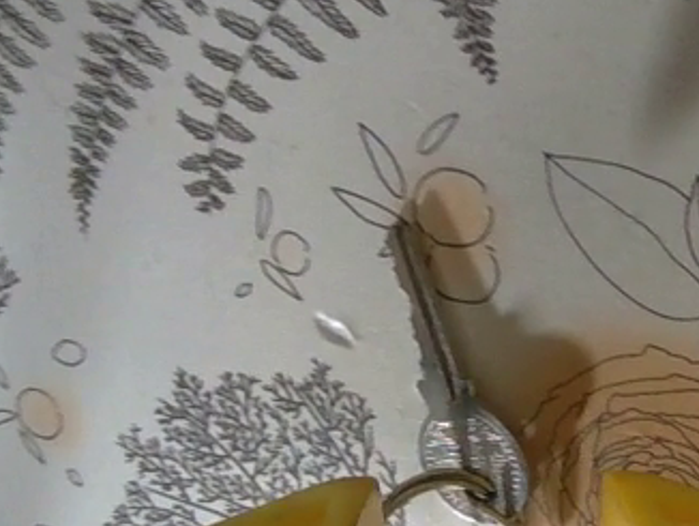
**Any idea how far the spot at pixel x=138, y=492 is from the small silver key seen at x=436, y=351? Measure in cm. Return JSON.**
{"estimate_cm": 5.9}

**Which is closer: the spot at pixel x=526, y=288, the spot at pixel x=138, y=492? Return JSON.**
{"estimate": "spot at pixel x=526, y=288"}

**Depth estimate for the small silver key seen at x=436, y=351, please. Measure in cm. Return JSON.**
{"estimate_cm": 10.9}

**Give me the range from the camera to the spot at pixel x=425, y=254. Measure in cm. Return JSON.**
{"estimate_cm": 10.6}

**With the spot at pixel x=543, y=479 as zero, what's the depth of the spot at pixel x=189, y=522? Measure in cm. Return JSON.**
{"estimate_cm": 3.0}

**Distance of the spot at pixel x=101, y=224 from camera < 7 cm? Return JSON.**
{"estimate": false}

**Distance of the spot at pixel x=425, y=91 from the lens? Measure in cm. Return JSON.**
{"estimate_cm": 10.1}

